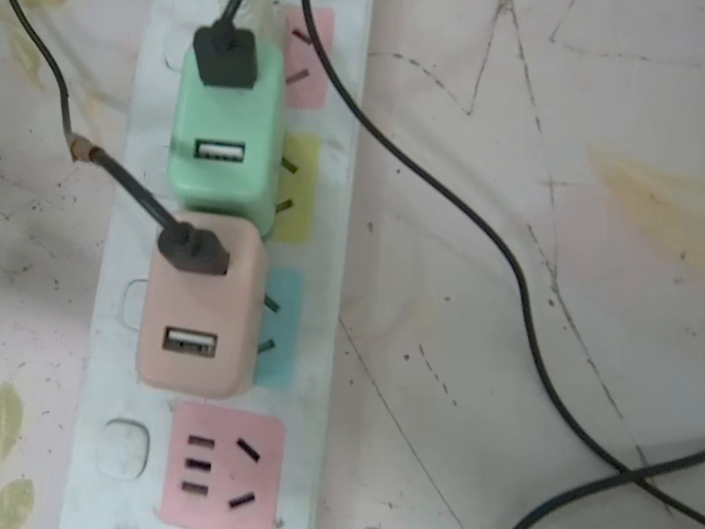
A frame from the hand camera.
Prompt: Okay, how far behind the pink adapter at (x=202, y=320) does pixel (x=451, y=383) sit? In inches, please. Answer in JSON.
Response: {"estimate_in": 2.6}

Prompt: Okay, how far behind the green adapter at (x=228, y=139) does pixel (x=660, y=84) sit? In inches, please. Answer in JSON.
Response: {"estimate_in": 3.5}

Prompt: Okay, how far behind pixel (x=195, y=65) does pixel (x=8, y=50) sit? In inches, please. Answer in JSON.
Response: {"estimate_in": 2.2}

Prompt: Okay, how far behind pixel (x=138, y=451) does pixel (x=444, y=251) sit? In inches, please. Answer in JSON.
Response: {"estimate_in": 2.0}

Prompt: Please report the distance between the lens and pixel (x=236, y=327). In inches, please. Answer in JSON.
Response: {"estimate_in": 5.5}

